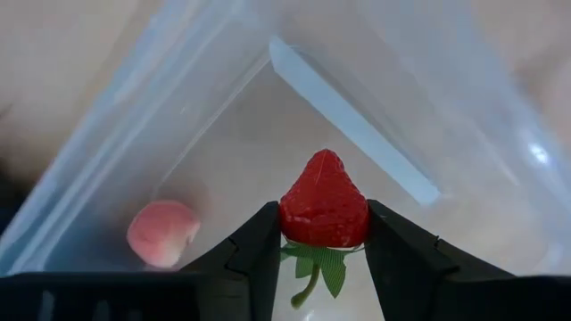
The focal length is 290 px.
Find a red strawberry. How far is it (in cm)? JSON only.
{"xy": [324, 212], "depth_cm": 9.1}
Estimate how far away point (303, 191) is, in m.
0.096
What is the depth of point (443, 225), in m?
0.171
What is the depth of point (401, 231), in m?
0.077
